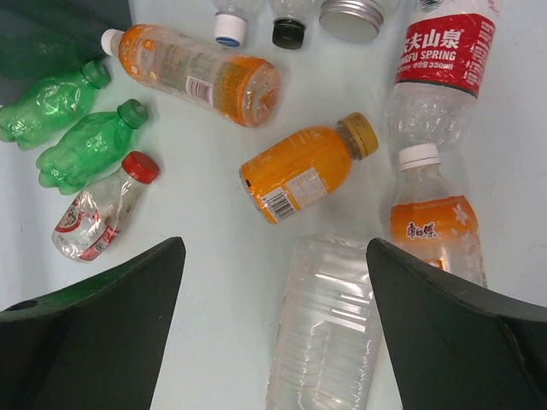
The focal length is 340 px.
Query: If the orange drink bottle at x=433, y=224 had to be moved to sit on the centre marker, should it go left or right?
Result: Left
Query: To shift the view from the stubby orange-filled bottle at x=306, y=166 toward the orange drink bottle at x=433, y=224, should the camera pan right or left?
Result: Right
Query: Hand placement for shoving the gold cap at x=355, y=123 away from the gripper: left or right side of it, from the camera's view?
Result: Left
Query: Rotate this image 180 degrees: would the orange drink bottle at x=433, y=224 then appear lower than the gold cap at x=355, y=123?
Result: No
